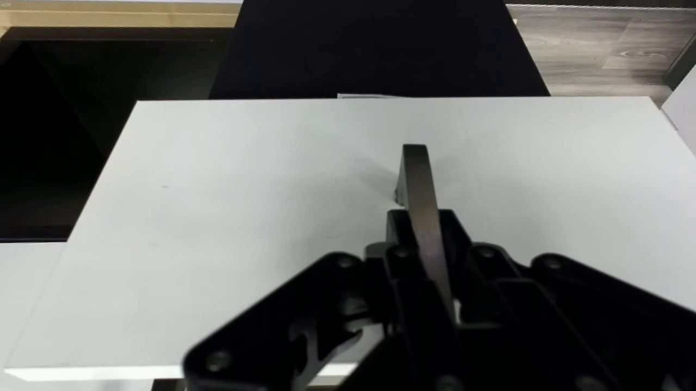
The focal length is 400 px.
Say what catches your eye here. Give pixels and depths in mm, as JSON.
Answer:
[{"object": "grey handle", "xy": [416, 162], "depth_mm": 171}]

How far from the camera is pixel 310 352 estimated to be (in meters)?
0.10

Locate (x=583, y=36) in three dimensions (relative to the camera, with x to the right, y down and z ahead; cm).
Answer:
(92.9, -63.9, 159.1)

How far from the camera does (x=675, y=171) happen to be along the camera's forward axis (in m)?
0.21

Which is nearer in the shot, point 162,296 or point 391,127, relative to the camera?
point 162,296

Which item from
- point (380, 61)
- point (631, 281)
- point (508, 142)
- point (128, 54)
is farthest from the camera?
point (128, 54)

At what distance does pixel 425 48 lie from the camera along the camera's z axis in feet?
1.35

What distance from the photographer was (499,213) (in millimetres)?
192

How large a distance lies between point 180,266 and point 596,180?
207mm

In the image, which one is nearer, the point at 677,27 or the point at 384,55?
the point at 384,55

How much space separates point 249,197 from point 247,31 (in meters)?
0.29

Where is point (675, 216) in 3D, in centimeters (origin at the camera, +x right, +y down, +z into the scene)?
(15.5, 1.0, 19.1)

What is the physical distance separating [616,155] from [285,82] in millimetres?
267

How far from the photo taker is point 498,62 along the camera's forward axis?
15.92 inches

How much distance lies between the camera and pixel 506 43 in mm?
428

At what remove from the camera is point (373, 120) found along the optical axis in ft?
0.78

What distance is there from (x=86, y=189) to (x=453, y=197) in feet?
2.51

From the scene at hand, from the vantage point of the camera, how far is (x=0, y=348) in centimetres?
33.5
